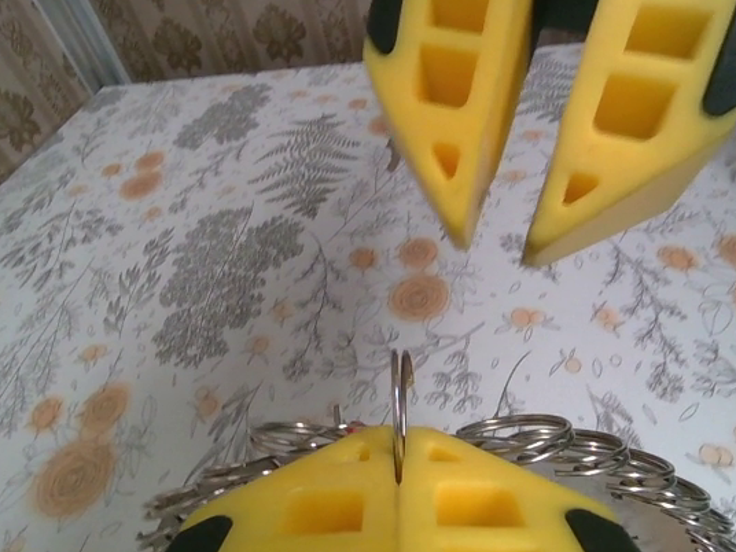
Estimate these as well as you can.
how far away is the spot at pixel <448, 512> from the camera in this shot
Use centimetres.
7
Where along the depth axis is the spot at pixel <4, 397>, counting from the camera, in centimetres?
35
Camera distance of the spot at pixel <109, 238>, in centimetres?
45
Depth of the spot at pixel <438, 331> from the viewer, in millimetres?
322
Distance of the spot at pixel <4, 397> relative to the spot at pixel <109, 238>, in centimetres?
15
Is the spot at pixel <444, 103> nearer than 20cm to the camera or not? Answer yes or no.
yes
